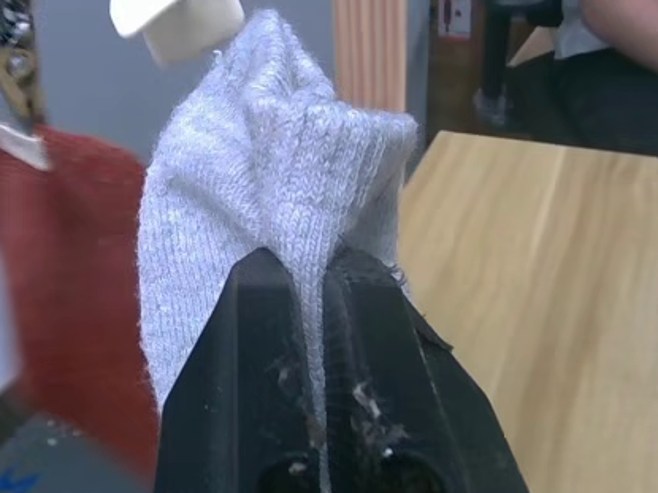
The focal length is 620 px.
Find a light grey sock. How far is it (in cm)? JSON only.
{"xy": [270, 162], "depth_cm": 9.5}
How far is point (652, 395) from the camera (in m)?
0.29
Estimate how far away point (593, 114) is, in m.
0.86
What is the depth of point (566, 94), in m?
0.89
